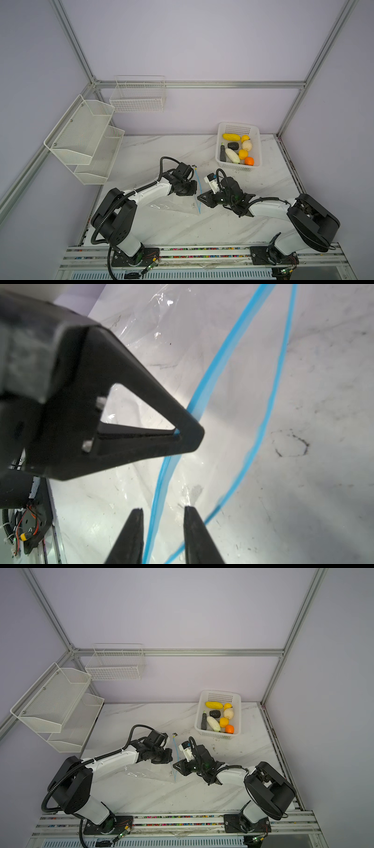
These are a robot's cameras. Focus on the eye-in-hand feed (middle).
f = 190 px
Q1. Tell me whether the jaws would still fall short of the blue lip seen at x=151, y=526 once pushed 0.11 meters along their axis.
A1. no

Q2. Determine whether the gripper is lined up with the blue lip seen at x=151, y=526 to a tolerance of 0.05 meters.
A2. no

